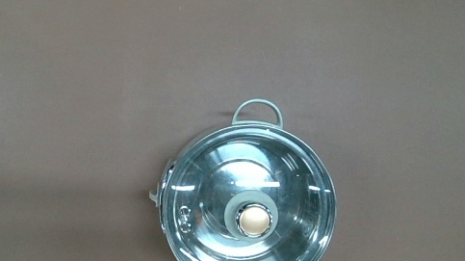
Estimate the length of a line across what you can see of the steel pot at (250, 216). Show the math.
Actual span ≈ 24.2 cm
Edges: (177, 259), (318, 157)
Span in pixels = √((318 - 177)² + (259 - 157)²) = 174 px
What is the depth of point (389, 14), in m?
0.621
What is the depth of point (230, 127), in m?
0.515
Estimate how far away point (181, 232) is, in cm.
52.5
